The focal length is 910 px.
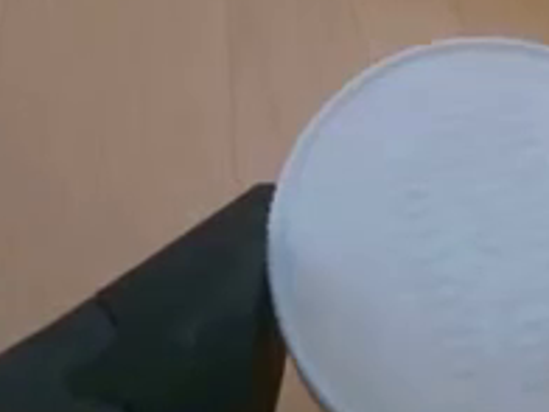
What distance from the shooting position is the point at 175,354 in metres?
0.072

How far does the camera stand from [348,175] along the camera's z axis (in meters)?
0.090

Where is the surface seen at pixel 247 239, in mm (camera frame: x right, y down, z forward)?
(-2, 3, 92)

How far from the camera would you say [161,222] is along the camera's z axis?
165 millimetres

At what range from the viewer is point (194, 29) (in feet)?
0.591

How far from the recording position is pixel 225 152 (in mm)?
169

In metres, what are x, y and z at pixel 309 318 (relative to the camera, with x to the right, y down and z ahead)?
(0.003, 0.010, 0.085)

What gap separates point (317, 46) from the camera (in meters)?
0.177

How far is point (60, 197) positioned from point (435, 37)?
77 mm

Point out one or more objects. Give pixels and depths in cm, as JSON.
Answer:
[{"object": "pill bottle", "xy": [491, 259], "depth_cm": 8.4}]

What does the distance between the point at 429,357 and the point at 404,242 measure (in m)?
0.011

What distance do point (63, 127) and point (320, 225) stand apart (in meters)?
0.097

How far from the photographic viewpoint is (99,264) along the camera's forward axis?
16.2 centimetres

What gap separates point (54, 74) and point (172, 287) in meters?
0.107

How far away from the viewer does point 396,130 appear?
91 mm
